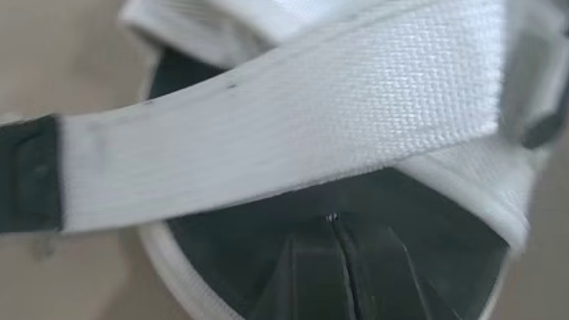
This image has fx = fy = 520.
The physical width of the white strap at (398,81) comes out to 2.5 cm.
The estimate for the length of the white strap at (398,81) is 8.5 cm.
